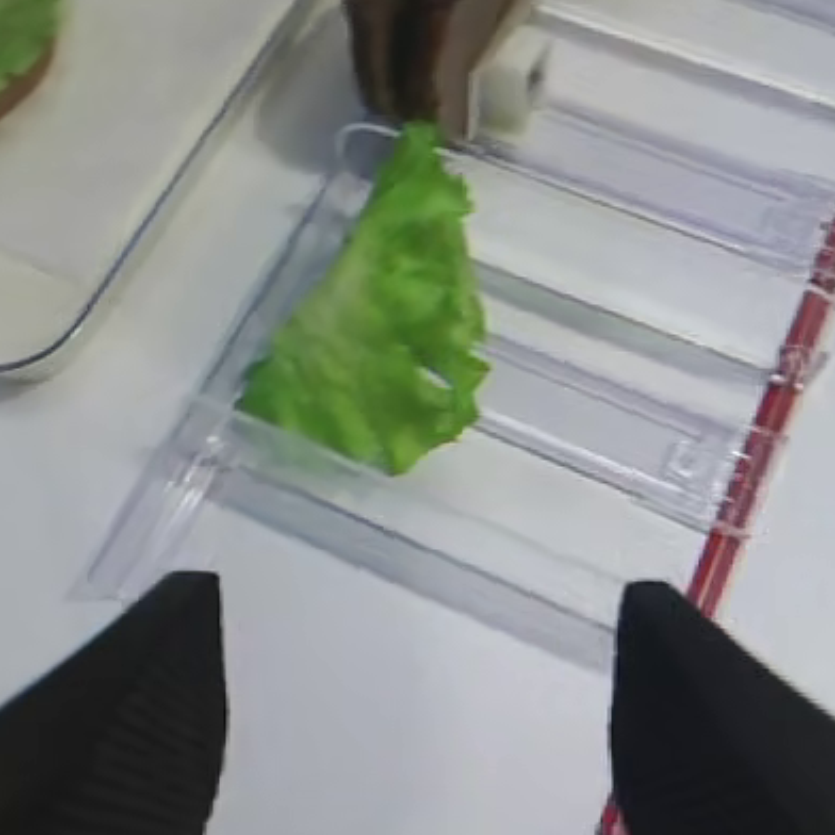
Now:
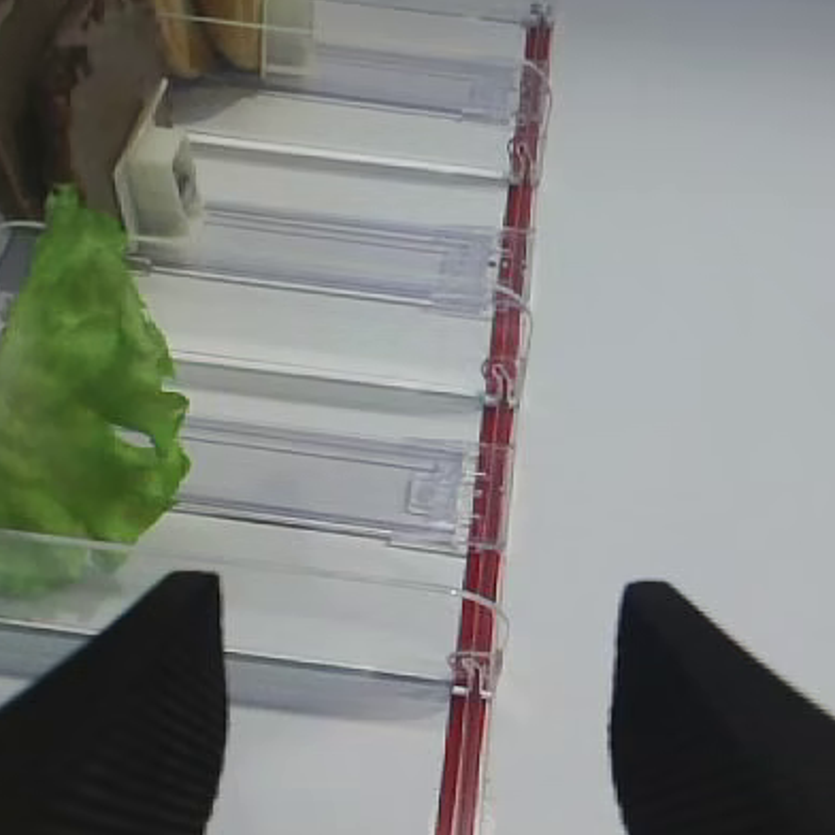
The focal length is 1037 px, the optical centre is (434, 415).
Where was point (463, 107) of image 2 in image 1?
out of view
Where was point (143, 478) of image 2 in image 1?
[435, 417]
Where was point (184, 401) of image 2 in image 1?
[485, 366]
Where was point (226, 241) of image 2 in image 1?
[559, 142]
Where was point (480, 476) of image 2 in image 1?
[743, 458]
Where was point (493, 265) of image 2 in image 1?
[824, 227]
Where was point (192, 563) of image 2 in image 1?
[459, 472]
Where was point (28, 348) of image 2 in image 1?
[364, 277]
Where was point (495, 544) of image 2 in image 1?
[740, 530]
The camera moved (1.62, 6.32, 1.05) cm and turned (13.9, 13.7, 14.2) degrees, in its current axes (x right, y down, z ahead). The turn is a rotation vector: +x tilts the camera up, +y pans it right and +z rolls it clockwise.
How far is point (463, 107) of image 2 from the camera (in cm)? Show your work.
Match in image 1: out of view, so can't triangulate
Depth by eye ≈ 45.7 cm
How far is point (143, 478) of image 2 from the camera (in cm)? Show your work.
Match in image 1: (435, 417)
Lens distortion: small
Without the rotation = (435, 417) rotated by (-13.9, -13.7, -14.2) degrees = (213, 708)
Parallax in y = 708 - 478 = 230 px
Pixels from centre = 708 - 415 = 293 px
Depth = (focal length * move down - pixels from centre * move ahead) / parallax = (1037 * 6.32 - 293 * 1.05) / 230 = (6553.84 - 307.65) / 230 = 6246.19 / 230 = 27.2 cm
